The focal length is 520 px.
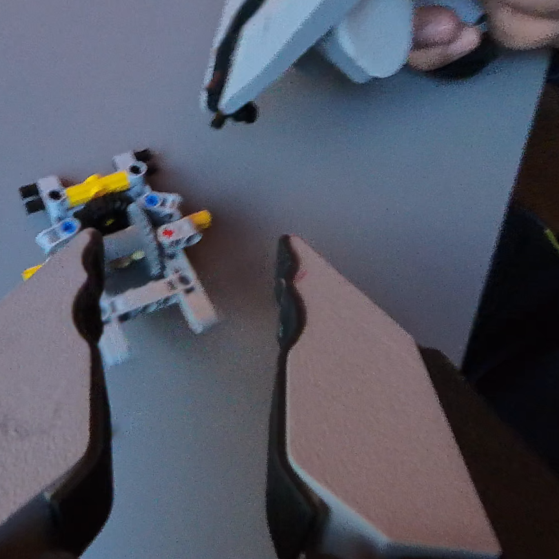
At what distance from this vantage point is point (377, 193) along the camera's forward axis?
0.822 feet

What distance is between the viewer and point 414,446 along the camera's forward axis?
7.9 centimetres

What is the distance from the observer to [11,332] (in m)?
0.09

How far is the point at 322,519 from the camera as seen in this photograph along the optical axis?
69 mm

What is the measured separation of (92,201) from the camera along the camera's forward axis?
0.620 feet

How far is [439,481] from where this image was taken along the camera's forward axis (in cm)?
7.4

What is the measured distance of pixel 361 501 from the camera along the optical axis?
70 mm

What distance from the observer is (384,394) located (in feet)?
0.29

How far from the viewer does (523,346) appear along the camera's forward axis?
330mm
